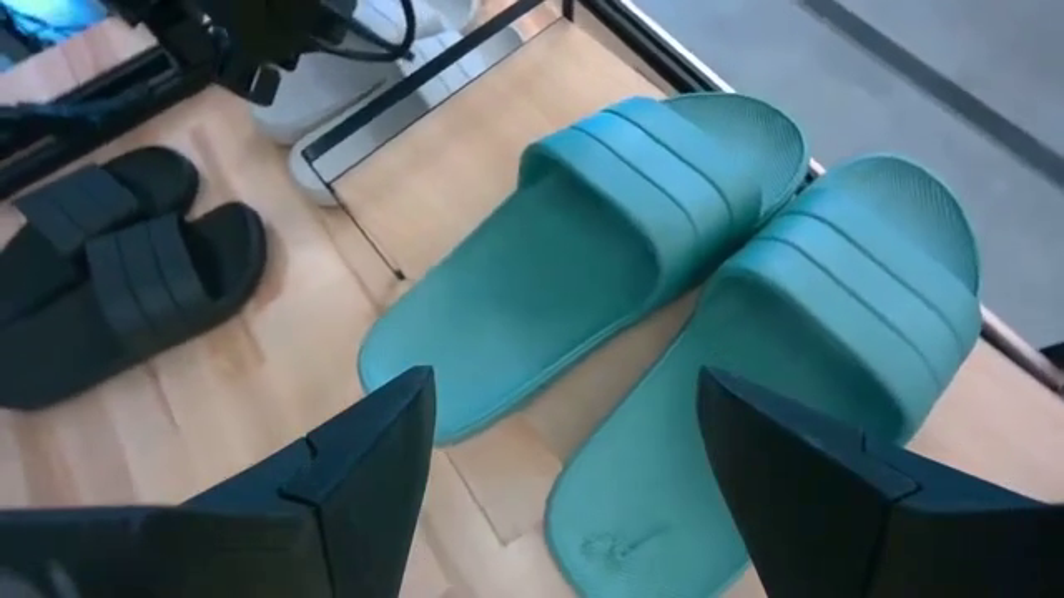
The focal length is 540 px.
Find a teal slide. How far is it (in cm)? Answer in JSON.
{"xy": [652, 185], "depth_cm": 24.2}
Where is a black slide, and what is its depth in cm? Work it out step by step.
Location: (175, 268)
Edge pixels: (94, 239), (151, 354)
Apparent span = sqrt((151 - 94)^2 + (354 - 239)^2) = 128 px
True span: about 10.5 cm
Depth = focal length * true span / apparent span = 540 * 10.5 / 128 = 44.3 cm
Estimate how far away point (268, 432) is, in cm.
43.1
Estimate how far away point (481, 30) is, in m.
0.329
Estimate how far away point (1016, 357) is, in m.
0.383
